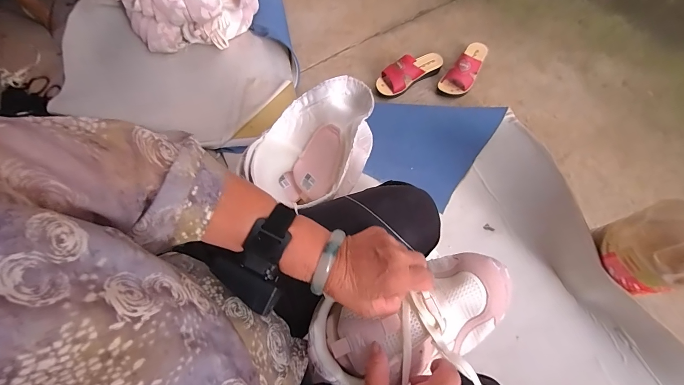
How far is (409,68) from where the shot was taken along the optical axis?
941mm

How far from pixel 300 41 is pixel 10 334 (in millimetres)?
1120

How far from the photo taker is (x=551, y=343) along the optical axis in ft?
2.236

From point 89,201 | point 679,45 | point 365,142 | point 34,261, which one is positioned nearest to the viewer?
point 34,261

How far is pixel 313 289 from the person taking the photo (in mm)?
310

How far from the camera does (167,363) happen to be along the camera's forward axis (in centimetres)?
18.9

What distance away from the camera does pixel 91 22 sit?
43.83 inches

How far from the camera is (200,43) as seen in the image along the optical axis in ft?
3.507

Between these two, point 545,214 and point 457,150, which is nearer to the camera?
point 545,214

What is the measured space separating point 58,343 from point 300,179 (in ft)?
1.285

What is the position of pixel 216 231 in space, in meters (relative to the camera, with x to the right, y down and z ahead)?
(-0.113, 0.035, 0.290)

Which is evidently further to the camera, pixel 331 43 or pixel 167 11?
pixel 331 43

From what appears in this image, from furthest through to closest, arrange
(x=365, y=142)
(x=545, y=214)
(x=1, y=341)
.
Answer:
(x=545, y=214)
(x=365, y=142)
(x=1, y=341)

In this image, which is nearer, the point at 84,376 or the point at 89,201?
the point at 84,376

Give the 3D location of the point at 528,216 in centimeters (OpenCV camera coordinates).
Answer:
(45.2, 5.7, 78.2)

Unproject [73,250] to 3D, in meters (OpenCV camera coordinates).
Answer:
(-0.148, 0.032, 0.178)

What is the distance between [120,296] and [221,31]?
3.465ft

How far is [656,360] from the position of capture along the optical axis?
2.111 ft

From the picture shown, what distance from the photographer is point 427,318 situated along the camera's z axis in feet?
1.114

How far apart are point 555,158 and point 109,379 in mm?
1021

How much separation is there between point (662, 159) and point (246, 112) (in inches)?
45.22

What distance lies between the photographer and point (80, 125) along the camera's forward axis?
0.798 ft

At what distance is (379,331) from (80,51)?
53.35 inches
